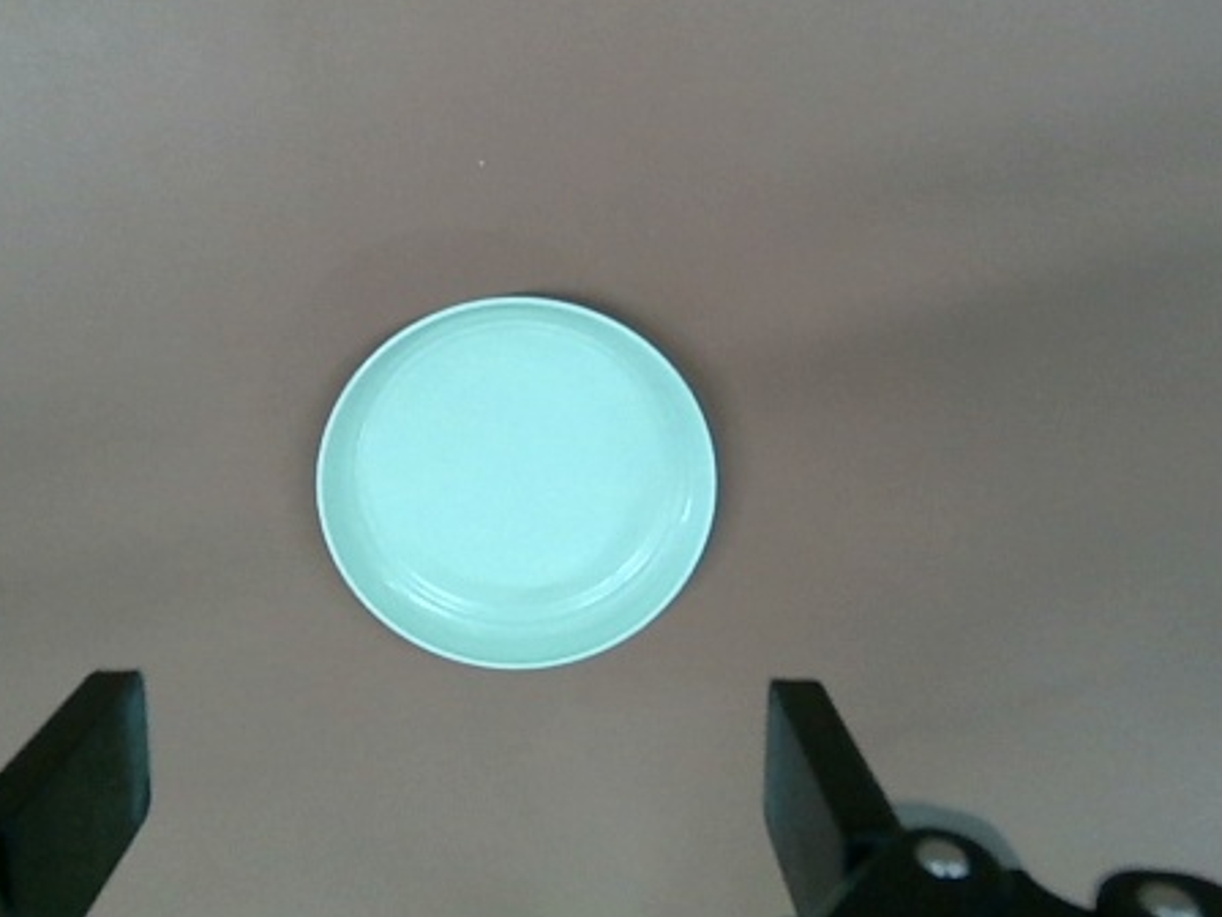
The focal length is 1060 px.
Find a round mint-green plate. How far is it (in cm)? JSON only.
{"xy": [519, 462], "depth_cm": 54.2}
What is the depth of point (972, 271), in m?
0.521
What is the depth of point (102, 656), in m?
0.575
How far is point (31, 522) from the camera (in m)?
0.554
